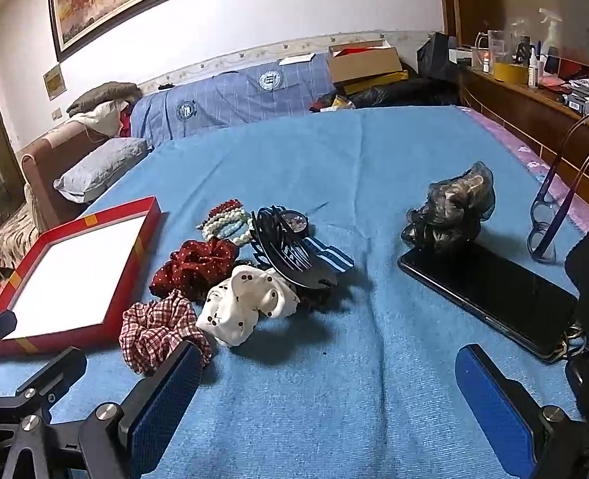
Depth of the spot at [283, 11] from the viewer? 1588mm.
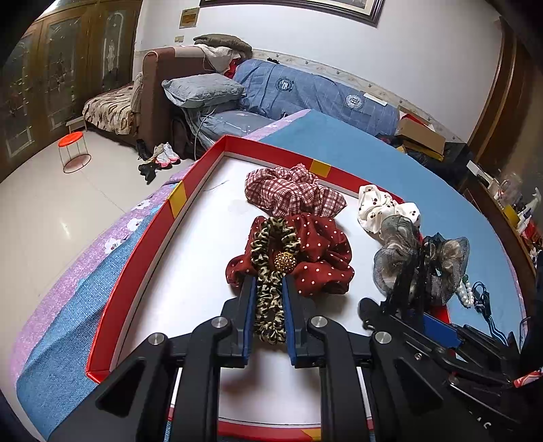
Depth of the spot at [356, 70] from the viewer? 1296mm.
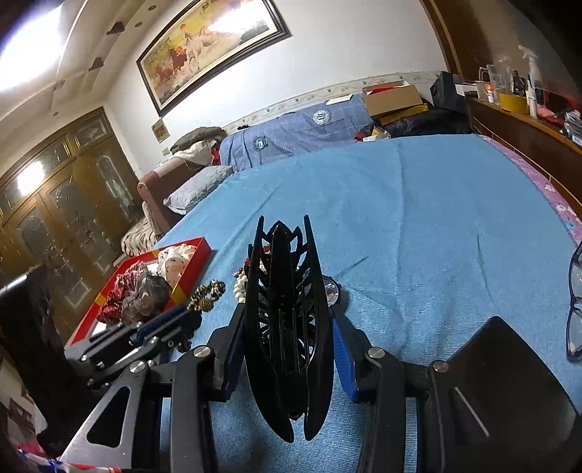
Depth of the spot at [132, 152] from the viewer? 2810mm.
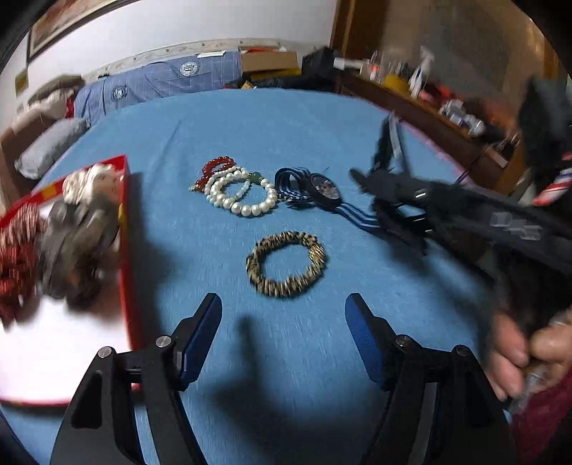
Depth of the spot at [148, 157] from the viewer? 258mm.
